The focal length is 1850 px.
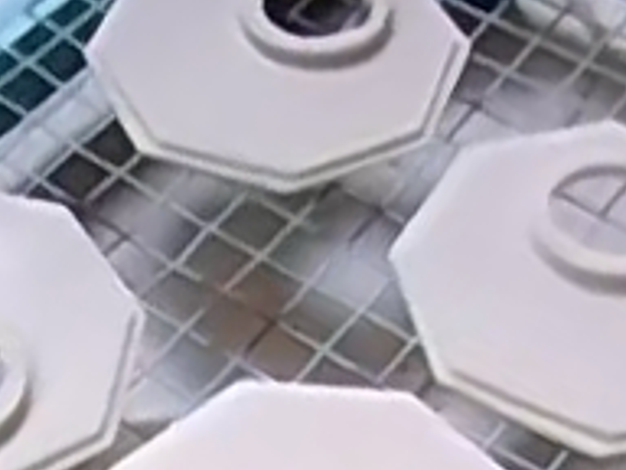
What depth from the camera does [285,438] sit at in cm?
44.6

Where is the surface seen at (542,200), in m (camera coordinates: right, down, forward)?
(0.060, -0.009, 0.498)

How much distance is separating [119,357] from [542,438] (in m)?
0.105

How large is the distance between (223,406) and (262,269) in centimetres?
5.0

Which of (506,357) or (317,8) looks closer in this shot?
(506,357)

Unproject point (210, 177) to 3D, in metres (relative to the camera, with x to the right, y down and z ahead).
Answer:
(-0.028, -0.016, 0.508)

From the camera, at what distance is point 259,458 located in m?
0.441

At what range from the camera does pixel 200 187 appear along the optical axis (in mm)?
508

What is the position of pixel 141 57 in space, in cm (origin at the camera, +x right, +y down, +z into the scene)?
(-4.9, -5.1, 53.4)

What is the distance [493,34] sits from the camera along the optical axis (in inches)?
21.68

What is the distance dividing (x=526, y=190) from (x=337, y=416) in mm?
89

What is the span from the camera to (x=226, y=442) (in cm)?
44.5

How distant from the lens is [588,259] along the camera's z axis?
1.592 ft

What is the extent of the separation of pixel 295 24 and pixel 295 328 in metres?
0.117

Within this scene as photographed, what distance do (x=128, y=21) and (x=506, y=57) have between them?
0.363ft

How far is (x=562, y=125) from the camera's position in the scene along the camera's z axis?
53.7 cm

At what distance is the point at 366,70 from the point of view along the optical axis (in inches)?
21.00

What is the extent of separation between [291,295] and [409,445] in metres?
0.059

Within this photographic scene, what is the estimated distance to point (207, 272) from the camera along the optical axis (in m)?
0.490
